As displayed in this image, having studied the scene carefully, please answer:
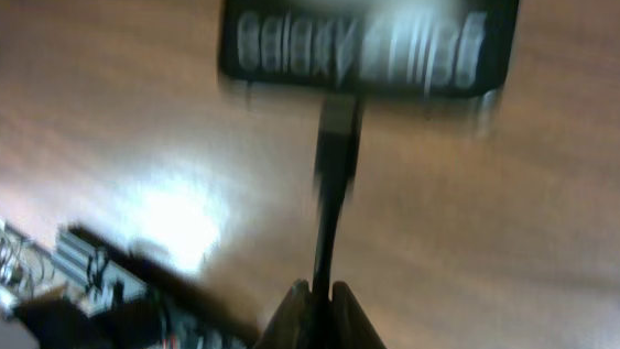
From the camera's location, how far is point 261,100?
1.251 feet

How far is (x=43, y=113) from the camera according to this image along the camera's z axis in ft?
1.768

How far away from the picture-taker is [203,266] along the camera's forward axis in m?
0.421

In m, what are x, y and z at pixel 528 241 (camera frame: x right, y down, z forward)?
(0.175, 0.054, 0.280)

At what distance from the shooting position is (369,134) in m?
0.333

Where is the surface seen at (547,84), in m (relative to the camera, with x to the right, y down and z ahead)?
(0.187, -0.071, 0.271)

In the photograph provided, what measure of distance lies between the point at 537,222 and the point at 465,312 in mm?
96

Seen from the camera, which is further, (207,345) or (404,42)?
(207,345)

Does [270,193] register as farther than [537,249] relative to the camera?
Yes

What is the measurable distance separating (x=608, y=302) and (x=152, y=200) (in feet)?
1.527

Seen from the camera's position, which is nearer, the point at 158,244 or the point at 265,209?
the point at 265,209

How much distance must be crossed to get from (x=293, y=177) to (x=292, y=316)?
0.297 metres

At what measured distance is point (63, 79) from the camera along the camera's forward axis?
0.518m

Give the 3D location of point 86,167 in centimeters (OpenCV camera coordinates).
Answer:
(-30.8, -0.9, 50.2)

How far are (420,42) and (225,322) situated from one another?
1.339 feet

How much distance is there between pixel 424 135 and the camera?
0.312 m

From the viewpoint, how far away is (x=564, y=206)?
0.881ft

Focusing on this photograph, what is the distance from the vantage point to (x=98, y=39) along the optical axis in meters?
0.485

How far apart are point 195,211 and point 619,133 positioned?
0.407 metres

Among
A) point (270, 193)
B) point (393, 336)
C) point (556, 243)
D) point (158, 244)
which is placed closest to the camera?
point (556, 243)

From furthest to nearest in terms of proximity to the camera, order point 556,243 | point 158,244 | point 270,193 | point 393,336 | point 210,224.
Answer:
1. point 158,244
2. point 210,224
3. point 270,193
4. point 393,336
5. point 556,243

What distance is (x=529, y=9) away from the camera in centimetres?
27.4

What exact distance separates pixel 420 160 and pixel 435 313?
13.6cm
